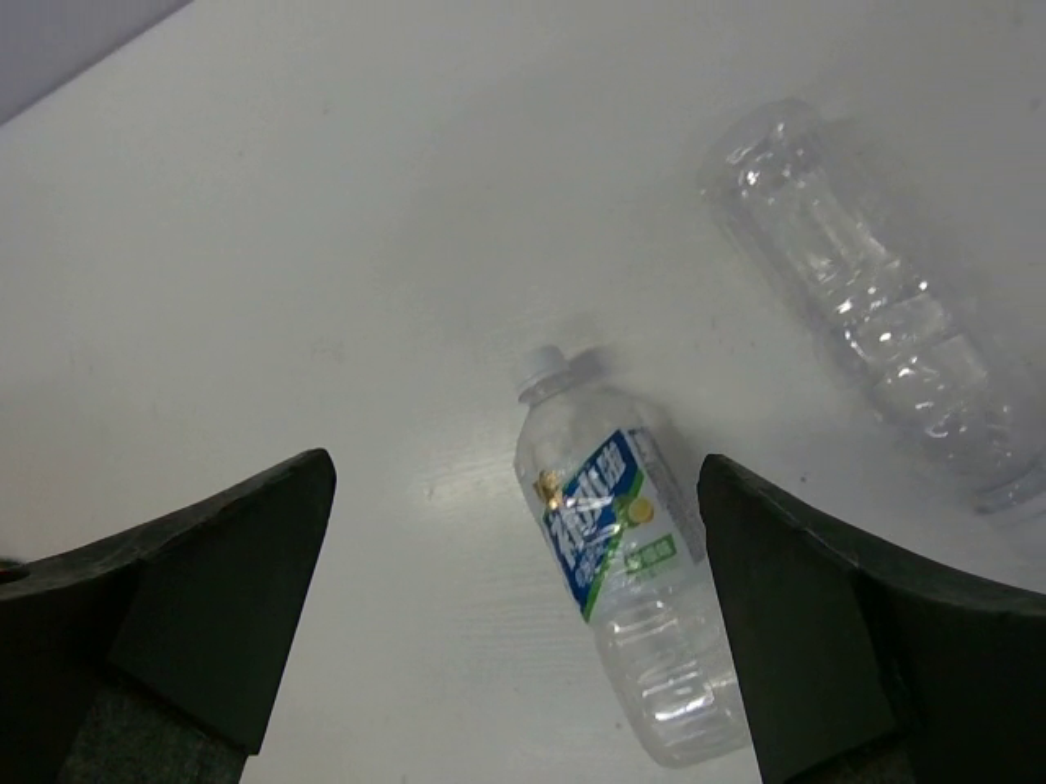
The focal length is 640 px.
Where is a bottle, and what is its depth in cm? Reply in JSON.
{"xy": [623, 531], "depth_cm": 27.3}
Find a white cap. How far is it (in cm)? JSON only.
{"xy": [543, 363], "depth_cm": 31.8}
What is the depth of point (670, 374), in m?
0.330
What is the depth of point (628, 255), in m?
0.341
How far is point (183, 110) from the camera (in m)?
0.490
